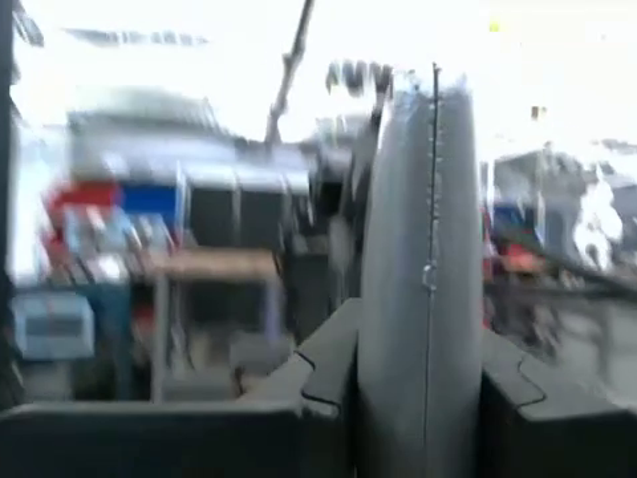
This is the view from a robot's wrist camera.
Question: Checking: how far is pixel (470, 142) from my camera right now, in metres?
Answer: Roughly 0.07 m.

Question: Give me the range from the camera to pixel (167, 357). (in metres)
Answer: It's about 2.31 m away.

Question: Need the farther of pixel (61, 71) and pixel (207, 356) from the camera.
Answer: Pixel (61, 71) is the more distant one.

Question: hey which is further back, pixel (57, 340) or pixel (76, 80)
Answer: Pixel (76, 80) is the farther one.

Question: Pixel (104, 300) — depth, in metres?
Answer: About 2.17 m.

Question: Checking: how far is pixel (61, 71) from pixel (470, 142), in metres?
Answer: approx 4.69 m

